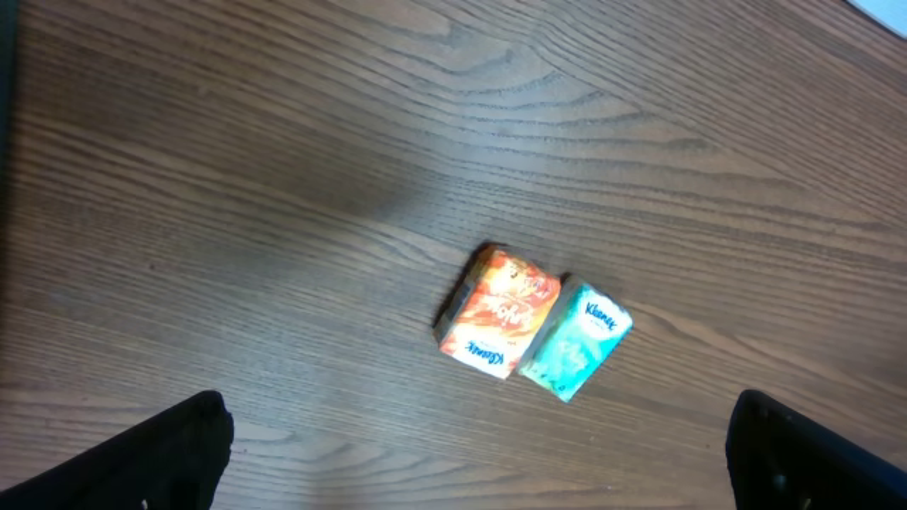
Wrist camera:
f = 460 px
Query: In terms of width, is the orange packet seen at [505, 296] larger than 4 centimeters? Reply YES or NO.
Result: YES
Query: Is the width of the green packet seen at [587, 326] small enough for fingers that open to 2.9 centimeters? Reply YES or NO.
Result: NO
